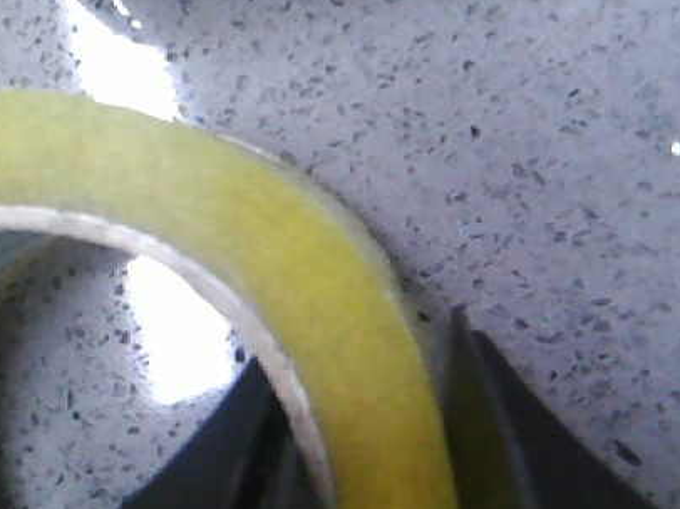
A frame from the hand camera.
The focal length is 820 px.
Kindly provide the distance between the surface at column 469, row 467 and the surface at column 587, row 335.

0.077 m

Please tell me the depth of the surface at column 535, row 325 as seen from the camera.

0.168 m

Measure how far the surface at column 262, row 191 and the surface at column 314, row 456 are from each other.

0.034 m

